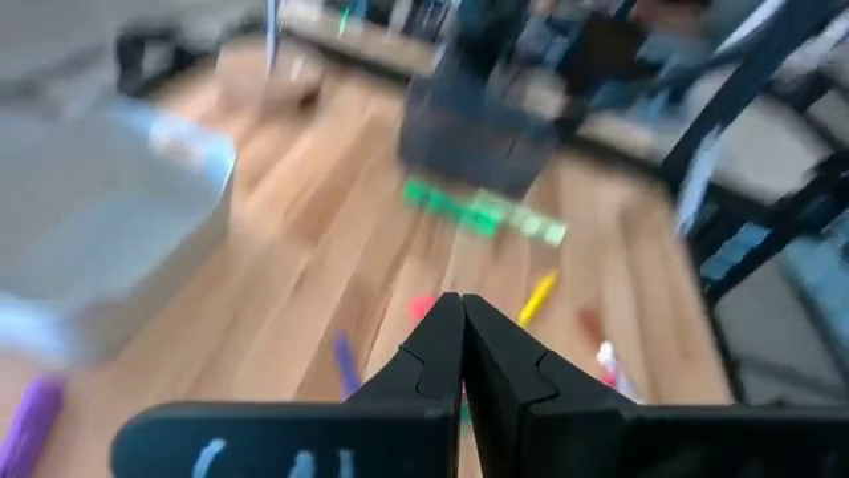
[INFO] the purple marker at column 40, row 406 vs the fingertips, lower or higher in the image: lower
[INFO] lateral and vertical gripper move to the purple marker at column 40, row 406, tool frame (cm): left: 25.1 and down: 13.1
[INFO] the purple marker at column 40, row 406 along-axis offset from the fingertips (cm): 11.7
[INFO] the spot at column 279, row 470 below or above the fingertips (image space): below
